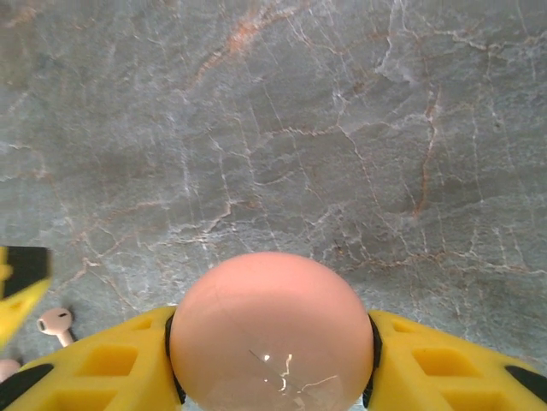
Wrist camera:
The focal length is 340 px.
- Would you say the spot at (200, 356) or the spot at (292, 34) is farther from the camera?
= spot at (292, 34)
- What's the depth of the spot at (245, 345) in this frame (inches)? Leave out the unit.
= 2.8
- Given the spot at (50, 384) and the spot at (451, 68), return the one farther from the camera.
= spot at (451, 68)
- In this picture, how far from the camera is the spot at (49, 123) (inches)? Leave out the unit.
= 8.0
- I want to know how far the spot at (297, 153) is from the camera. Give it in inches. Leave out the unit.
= 5.3
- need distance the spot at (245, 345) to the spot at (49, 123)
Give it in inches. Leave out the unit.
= 8.0
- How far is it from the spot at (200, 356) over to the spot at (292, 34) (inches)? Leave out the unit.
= 4.7
